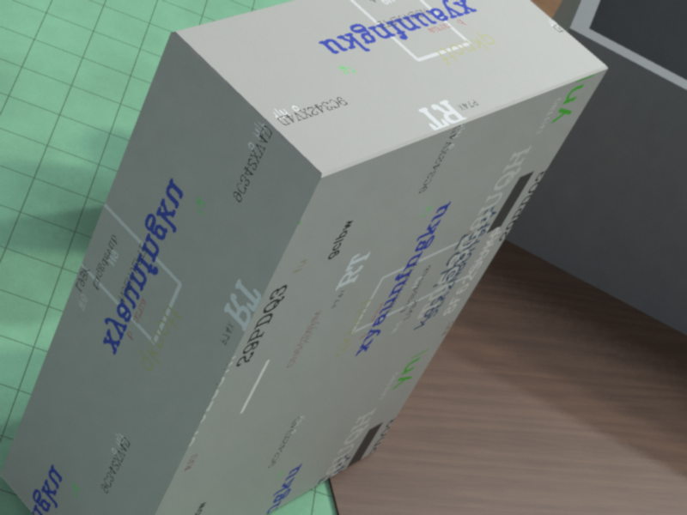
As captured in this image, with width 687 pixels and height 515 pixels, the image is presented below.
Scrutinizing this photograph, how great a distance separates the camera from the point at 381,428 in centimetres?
66.0

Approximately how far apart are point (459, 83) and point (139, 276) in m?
0.12

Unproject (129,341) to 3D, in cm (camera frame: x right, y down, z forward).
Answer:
(-6.8, 2.7, 52.2)

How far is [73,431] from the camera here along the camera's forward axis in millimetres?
557

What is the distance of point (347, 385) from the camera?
58.9 cm

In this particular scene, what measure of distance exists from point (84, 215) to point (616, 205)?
255 millimetres

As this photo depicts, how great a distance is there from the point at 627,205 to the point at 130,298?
34.1 centimetres

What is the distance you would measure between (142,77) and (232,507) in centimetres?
28.2

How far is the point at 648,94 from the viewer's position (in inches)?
29.55

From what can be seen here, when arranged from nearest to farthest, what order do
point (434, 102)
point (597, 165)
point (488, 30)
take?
point (434, 102), point (488, 30), point (597, 165)

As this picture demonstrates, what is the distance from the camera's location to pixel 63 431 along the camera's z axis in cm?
56.1

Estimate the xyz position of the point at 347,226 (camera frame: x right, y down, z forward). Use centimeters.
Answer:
(0.1, -0.9, 48.3)

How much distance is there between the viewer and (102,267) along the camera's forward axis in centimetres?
52.0

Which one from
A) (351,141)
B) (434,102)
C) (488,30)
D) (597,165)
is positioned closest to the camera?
(351,141)

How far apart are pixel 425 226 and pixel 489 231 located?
5.7cm

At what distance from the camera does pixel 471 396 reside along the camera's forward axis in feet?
2.38

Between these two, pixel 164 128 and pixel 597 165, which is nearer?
pixel 164 128

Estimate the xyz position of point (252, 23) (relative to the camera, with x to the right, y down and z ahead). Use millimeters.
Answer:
(-27, -69, 486)

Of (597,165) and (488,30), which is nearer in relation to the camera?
(488,30)

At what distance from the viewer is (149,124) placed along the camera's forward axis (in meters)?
0.49

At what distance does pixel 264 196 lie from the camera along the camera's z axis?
1.518 feet

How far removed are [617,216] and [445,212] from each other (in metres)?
0.28

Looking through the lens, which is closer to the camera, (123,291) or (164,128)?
(164,128)
